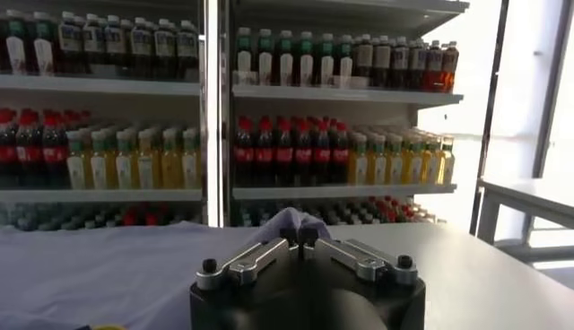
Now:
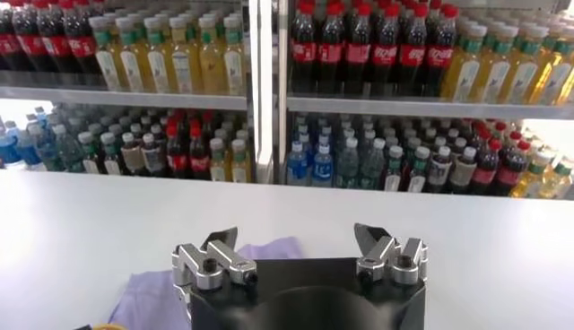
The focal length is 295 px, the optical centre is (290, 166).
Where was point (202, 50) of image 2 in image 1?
[163, 155]
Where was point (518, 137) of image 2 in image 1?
[406, 209]
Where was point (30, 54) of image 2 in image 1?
[1, 160]
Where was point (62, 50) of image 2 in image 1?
[34, 157]
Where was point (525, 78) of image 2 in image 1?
[397, 167]
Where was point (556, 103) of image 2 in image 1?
[422, 183]
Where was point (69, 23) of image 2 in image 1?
[48, 136]
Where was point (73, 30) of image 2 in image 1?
[50, 140]
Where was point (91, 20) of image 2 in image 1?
[68, 133]
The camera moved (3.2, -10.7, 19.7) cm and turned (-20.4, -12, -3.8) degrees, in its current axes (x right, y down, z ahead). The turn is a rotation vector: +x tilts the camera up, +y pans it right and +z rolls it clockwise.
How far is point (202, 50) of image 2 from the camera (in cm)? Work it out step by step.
Same point in image 1: (163, 155)
Lens distortion: small
Corrected for the turn = (163, 155) rotated by (20.4, 12, 3.8) degrees = (229, 41)
Disparity in x = 229 - 202 = 27 px
Pixels from centre = 229 - 290 = -61 px
Depth = (focal length · move right - pixels from centre · move ahead) / disparity = (295 · 3.2 - (-61) · 19.7) / 27 = (944 - (-1201.7)) / 27 = 2145.7 / 27 = 79.5 cm
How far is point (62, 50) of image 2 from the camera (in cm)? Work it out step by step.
Same point in image 1: (34, 157)
Lens distortion: small
Corrected for the turn = (34, 157) rotated by (20.4, 12, 3.8) degrees = (116, 41)
Disparity in x = 116 - 62 = 54 px
Pixels from centre = 116 - 290 = -174 px
Depth = (focal length · move right - pixels from centre · move ahead) / disparity = (295 · 3.2 - (-174) · 19.7) / 54 = (944 - (-3427.8)) / 54 = 4371.8 / 54 = 81.0 cm
